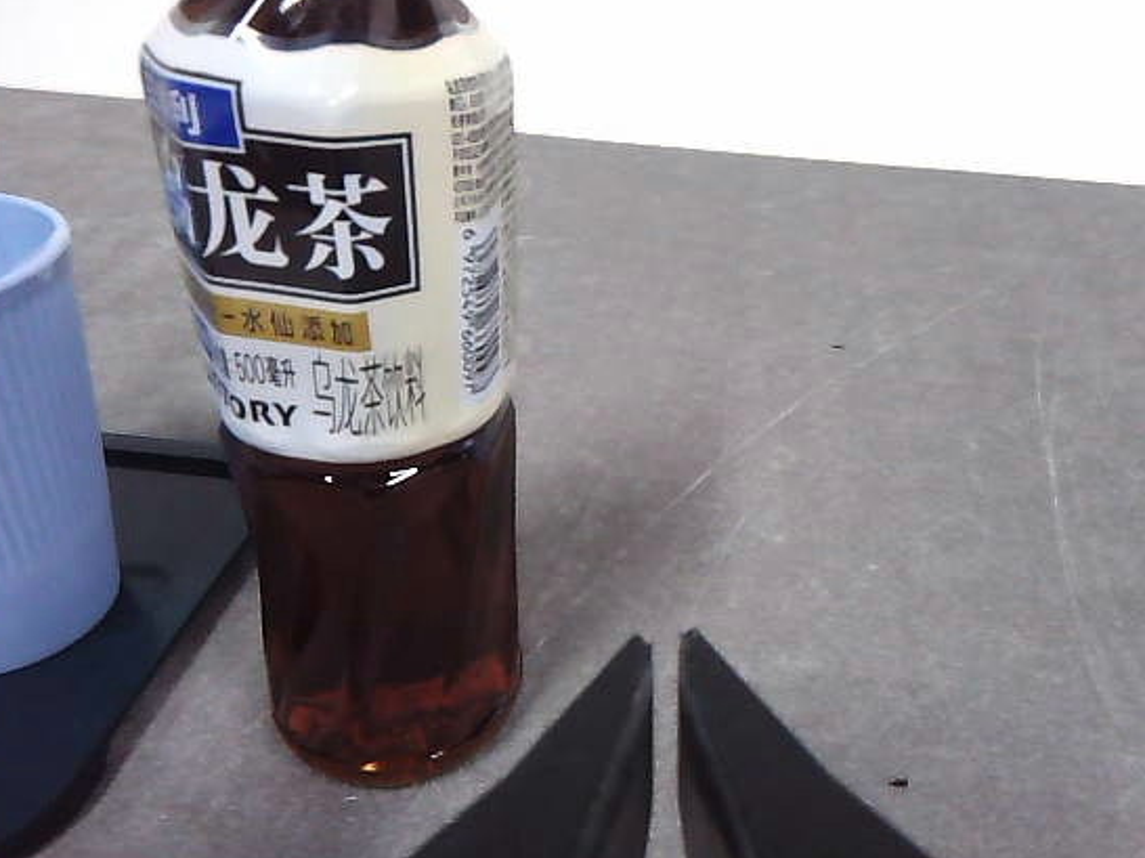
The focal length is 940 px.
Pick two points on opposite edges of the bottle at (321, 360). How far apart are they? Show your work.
True size ≈ 5.7 cm
Edge pixels: (209, 383), (507, 324)
Size in pixels = √((507 - 209)² + (383 - 324)²) = 304 px
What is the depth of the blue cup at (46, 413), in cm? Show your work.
True size ≈ 11.7 cm
Edge pixels: (46, 206), (46, 655)
Size in pixels = 655 - 206 = 449 px
Depth = focal length × true size / size in pixels = 940 × 11.7 / 449 = 24.5 cm
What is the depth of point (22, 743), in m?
0.231
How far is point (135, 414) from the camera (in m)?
0.359
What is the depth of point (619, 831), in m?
0.091
